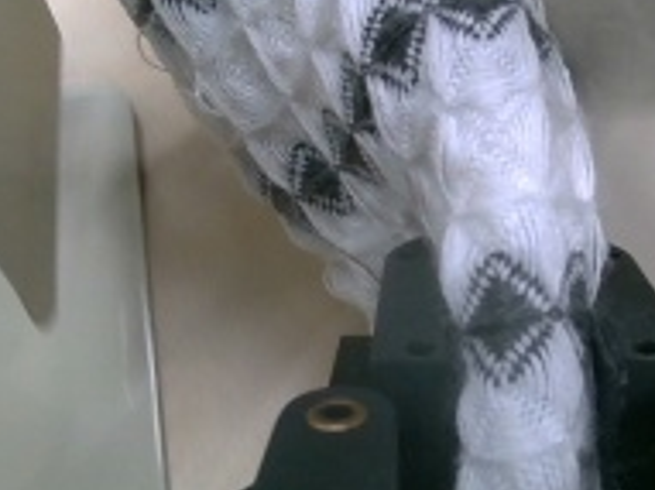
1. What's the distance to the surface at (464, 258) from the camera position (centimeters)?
8.0 centimeters.
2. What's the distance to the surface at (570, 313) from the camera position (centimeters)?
7.8 centimeters.
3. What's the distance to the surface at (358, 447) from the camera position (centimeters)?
6.5 centimeters.
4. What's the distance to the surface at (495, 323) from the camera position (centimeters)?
7.8 centimeters.
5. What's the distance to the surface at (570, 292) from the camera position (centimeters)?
7.9 centimeters.
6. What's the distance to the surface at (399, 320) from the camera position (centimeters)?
8.0 centimeters.
